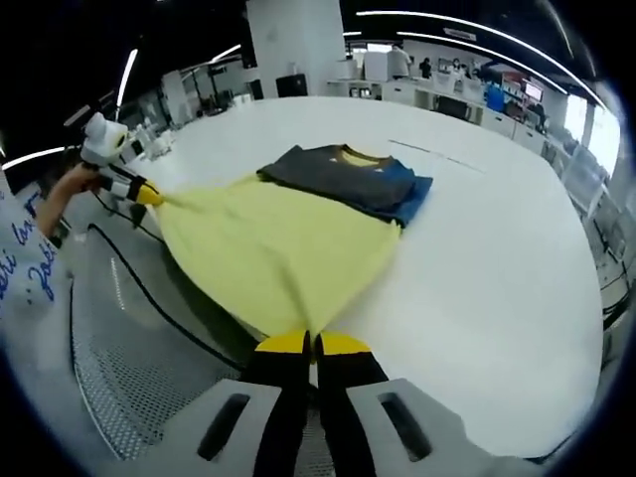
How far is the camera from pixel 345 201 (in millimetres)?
313

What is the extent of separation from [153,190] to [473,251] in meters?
0.513

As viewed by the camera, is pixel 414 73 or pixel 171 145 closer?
pixel 171 145

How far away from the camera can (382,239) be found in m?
0.245

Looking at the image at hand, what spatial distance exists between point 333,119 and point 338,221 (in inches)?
23.83

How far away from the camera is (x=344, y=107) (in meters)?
0.846

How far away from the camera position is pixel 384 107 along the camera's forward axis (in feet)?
2.694

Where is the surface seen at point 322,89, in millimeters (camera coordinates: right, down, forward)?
(120, -2097, 2425)

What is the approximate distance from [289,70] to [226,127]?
2.276 meters

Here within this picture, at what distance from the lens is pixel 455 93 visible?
144.4 cm

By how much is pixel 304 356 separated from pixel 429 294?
19.1cm

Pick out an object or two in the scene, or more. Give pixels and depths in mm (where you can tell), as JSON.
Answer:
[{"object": "yellow cloth", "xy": [268, 248], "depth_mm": 238}, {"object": "table", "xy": [497, 258]}]

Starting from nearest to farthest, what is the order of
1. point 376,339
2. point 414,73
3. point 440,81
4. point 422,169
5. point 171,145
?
point 376,339
point 422,169
point 171,145
point 440,81
point 414,73

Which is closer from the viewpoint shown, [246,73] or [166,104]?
[246,73]

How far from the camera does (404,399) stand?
4.9 centimetres

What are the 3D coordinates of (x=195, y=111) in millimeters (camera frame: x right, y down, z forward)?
(-3443, -3690, 4568)

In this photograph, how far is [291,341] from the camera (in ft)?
0.312

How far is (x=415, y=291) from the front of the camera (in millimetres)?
221
